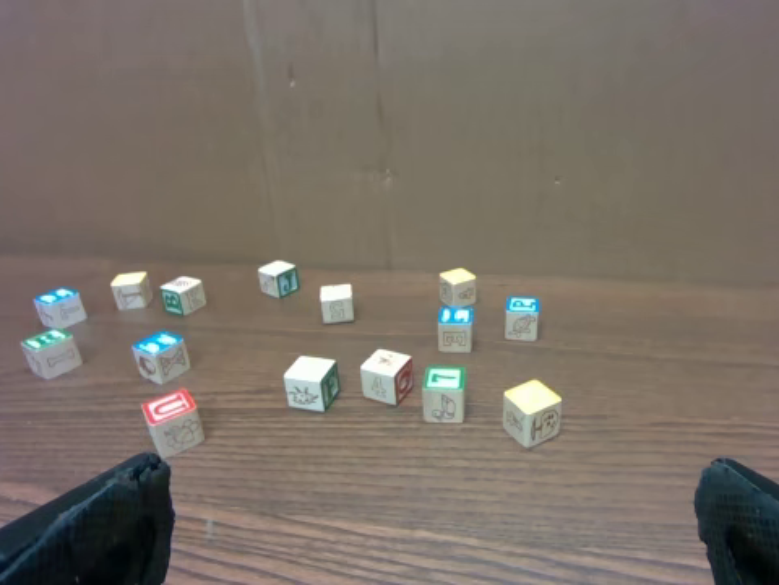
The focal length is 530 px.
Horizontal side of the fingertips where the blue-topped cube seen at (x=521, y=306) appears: right
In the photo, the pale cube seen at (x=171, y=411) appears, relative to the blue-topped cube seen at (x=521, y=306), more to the left.
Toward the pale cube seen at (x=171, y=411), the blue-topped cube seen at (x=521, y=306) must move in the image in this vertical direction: down.
